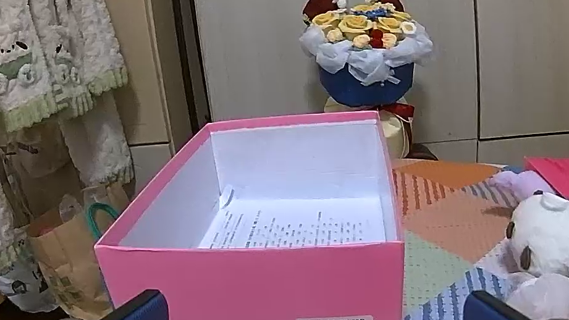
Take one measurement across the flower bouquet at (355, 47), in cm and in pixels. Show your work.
Physical size ≈ 26.0 cm
Endpoints: (301, 44), (430, 53)
Apparent size = sqrt((430 - 301)^2 + (53 - 44)^2) = 129 px
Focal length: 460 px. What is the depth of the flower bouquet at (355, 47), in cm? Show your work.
Depth = focal length * physical size / apparent size = 460 * 26.0 / 129 = 92.7 cm
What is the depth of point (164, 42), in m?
1.273
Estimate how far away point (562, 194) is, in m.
0.409
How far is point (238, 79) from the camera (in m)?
1.159
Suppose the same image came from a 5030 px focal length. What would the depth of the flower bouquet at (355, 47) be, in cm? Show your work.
Depth = focal length * physical size / apparent size = 5030 * 26.0 / 129 = 1013.8 cm
